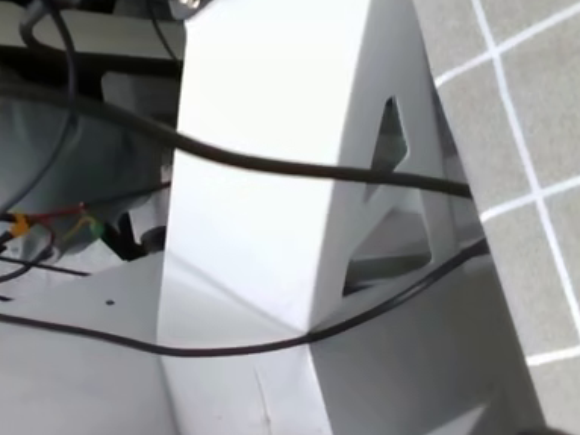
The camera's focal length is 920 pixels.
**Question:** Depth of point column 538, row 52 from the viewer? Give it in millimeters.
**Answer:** 309 mm.

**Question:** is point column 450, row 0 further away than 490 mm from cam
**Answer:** No

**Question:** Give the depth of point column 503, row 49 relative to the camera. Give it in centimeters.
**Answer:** The camera is 31.8 cm from point column 503, row 49.

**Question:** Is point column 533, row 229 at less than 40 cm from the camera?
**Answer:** Yes

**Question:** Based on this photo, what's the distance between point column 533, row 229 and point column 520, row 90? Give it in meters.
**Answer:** 0.047 m

